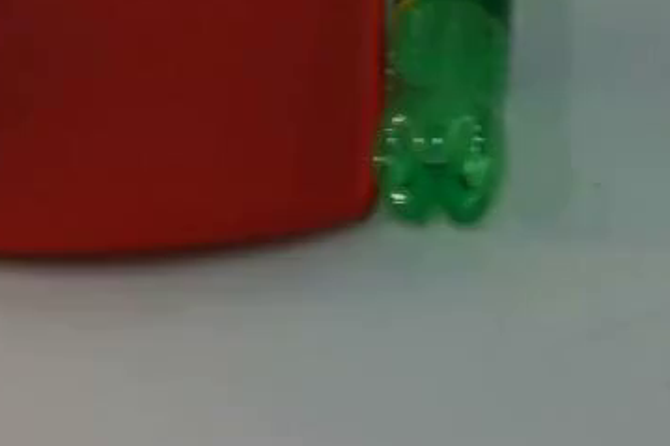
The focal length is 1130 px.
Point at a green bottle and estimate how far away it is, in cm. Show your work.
Location: (441, 139)
Opposite edges: (390, 39), (508, 45)
Span in the image = sqrt((508 - 390)^2 + (45 - 39)^2) = 118 px
Physical span ≈ 5.5 cm
Distance = focal length * physical span / span in the image = 1130 * 5.5 / 118 = 52.7 cm
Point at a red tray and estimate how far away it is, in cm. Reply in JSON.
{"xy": [135, 55], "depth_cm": 59.9}
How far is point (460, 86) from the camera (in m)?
0.500
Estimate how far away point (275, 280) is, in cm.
49.9
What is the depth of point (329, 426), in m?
0.450
